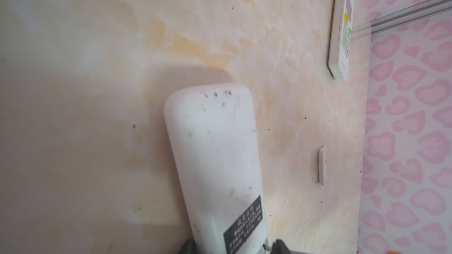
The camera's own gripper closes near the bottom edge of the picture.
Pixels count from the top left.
Relative to where the gripper currently aims, the white remote control at (x=219, y=161) lies 0.01 metres to the left and 0.05 metres up.
With respect to the fingers, the small white cover at (x=322, y=166) is located on the right.
Along the tool axis, the small white cover at (x=322, y=166) sits beyond the tool tip by 0.15 metres.
Looking down the gripper's axis, the fingertips are behind the white remote control at (x=219, y=161) by 0.01 metres.
